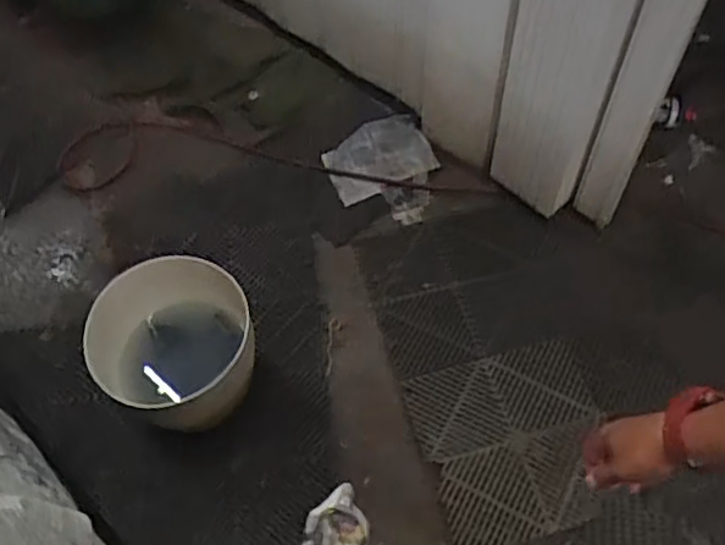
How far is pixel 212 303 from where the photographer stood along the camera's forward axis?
1537 mm

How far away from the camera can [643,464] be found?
2.362 ft

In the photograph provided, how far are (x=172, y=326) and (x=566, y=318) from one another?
89.5 centimetres

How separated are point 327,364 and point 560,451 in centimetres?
54.4

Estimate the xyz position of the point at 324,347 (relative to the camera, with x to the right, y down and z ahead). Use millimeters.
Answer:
(-89, 174, 1682)

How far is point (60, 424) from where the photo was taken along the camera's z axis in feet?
5.155

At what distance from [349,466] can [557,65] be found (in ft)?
3.015

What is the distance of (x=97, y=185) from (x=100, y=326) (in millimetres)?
591

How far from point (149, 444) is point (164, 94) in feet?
3.089

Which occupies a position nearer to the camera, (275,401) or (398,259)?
(275,401)

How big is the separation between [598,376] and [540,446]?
0.235 metres

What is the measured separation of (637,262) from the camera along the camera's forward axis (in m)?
1.753

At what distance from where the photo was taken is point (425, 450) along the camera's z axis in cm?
154.3

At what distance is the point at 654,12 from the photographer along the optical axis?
124.0 cm

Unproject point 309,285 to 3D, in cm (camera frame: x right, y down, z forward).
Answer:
(-13.0, 3.1, 177.6)

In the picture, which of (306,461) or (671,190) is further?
(671,190)

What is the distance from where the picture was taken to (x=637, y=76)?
1.343 meters

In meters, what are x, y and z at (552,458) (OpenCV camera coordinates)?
(0.401, 0.393, 1.529)

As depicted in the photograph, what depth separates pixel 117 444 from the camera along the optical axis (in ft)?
5.215

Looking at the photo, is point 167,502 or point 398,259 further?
point 398,259

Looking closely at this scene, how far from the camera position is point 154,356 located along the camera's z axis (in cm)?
152.9
